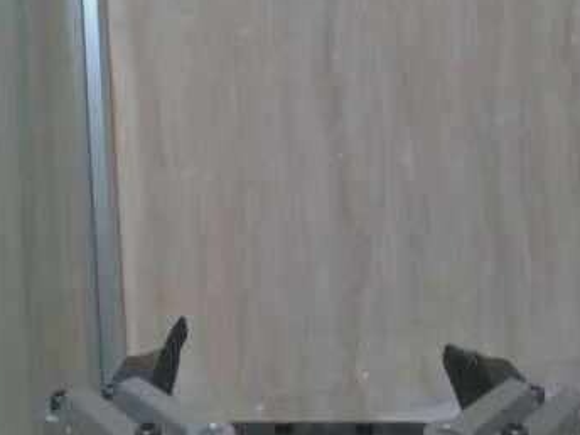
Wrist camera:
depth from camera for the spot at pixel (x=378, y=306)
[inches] 35.3 inches
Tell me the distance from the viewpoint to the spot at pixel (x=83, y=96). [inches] 32.1 inches
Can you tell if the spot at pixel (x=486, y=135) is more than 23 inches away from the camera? yes
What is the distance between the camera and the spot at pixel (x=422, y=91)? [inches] 35.5 inches
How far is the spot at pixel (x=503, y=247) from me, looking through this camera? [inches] 35.6 inches
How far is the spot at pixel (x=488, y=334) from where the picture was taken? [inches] 35.5 inches
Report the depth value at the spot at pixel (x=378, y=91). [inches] 35.4 inches
